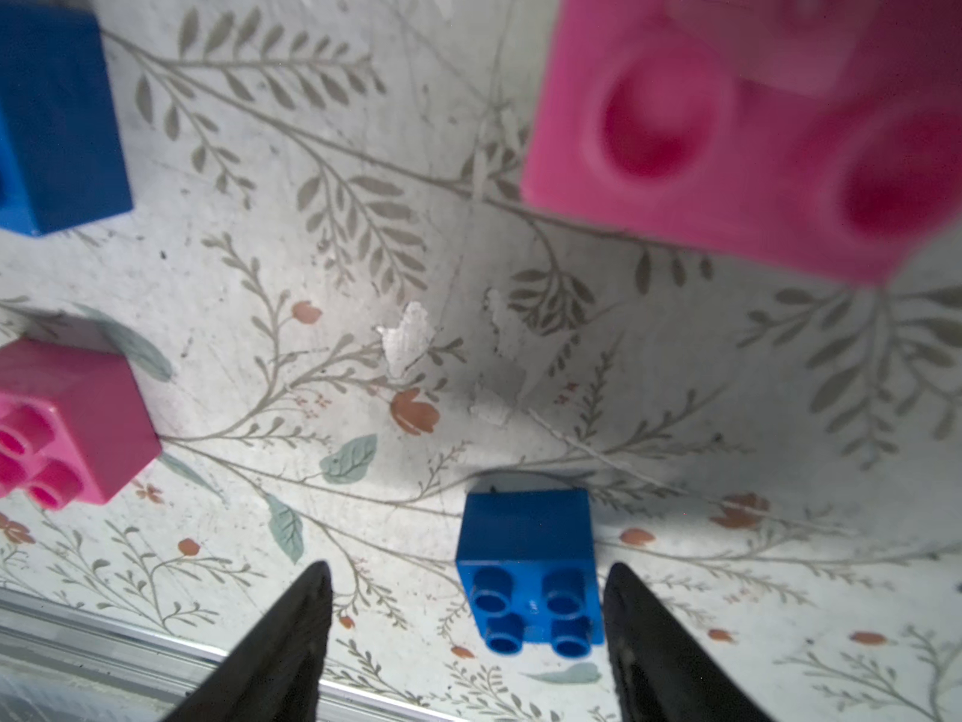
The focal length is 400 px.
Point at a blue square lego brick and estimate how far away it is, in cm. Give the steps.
Location: (527, 570)
Edge pixels: (462, 583), (595, 567)
Size in pixels = √((595 - 462)² + (583 - 567)²) = 134 px
Physical size ≈ 3.1 cm
Depth = focal length × physical size / size in pixels = 400 × 3.1 / 134 = 9.3 cm
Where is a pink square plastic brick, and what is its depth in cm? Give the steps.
Location: (42, 404)
Edge pixels: (6, 346), (74, 499)
Size in pixels = √((74 - 6)² + (499 - 346)²) = 167 px
Physical size ≈ 4.0 cm
Depth = focal length × physical size / size in pixels = 400 × 4.0 / 167 = 9.6 cm
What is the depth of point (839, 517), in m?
0.094
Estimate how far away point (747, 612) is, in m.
0.114
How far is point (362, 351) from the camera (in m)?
0.092
